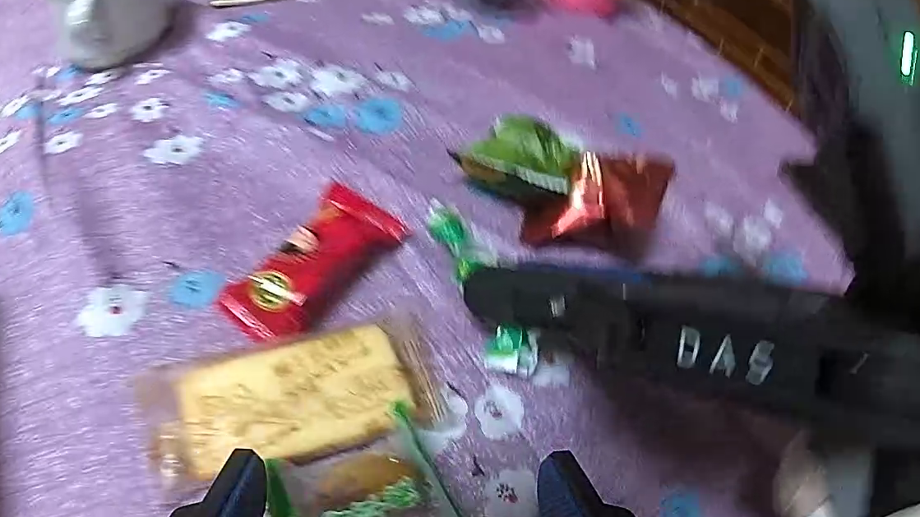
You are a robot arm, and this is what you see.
Query: Relative to the yellow snack bar, is the green packet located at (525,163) up or down in the image?
Result: up
Query: The green packet is the destination. Which way should the yellow snack bar be pushed: left or right?
Result: right
Query: With the gripper fingers opening to 0.9 inches, is the yellow snack bar too wide to fit between them?
Result: yes
